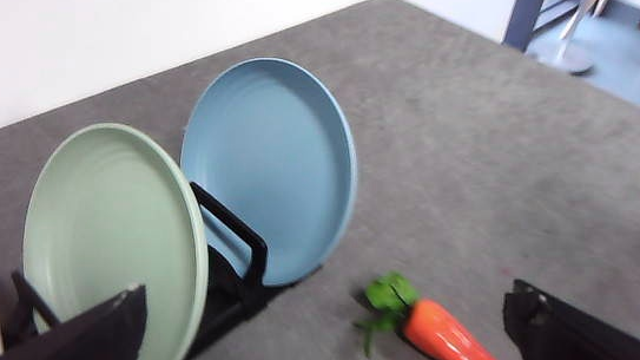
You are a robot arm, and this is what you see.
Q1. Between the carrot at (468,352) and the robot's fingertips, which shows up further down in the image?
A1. the carrot at (468,352)

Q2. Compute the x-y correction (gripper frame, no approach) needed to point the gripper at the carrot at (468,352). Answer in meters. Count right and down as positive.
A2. [0.117, 0.213]

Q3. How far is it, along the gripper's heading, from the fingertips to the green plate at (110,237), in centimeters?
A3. 27.5

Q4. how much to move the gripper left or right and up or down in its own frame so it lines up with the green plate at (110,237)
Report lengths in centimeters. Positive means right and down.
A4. [-17.5, 11.3]

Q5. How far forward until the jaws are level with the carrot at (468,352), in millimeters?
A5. 262

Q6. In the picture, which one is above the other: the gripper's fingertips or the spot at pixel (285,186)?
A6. the spot at pixel (285,186)

